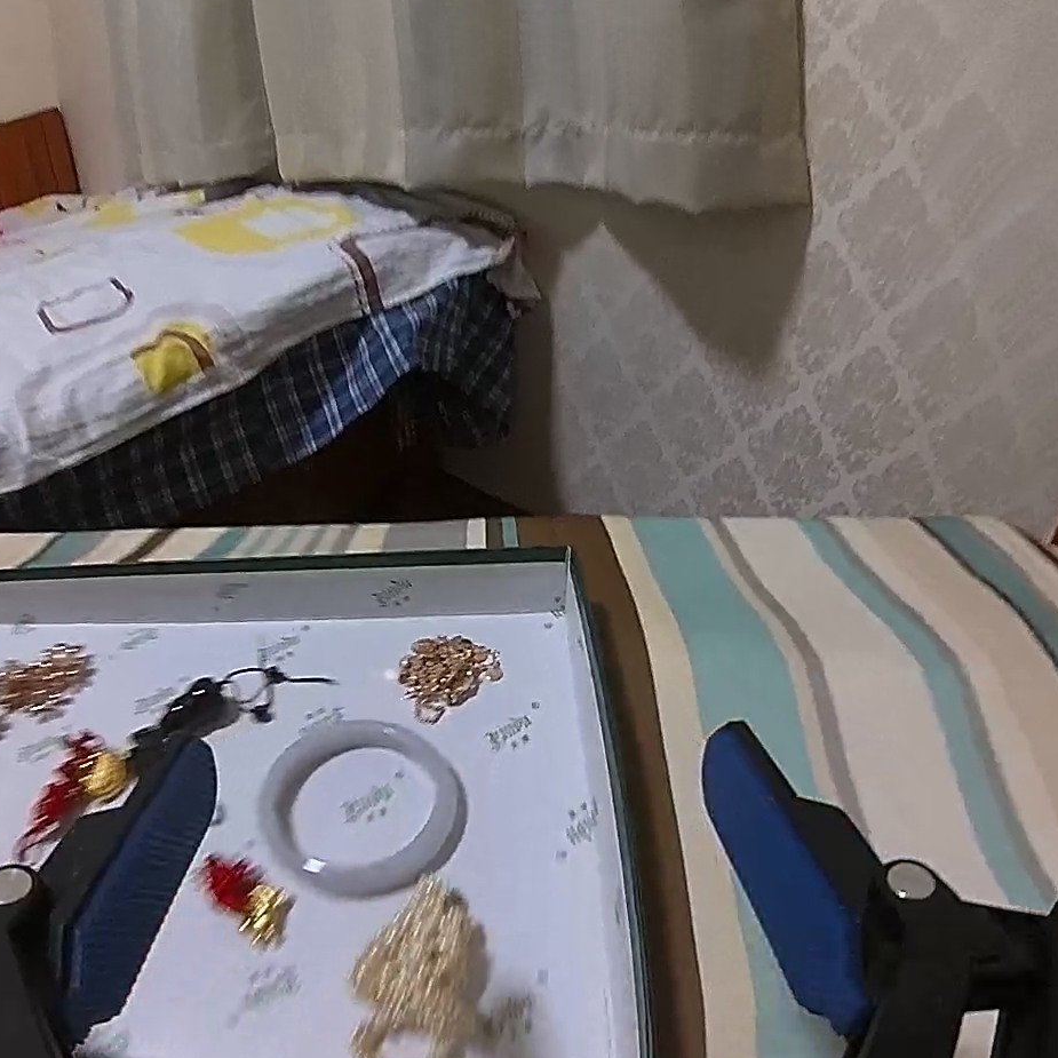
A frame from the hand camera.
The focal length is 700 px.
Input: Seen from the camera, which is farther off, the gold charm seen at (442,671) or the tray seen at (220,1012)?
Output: The gold charm
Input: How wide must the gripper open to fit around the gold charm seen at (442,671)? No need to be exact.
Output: 4 cm
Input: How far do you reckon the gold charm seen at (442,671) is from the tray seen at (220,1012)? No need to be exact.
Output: 16 cm
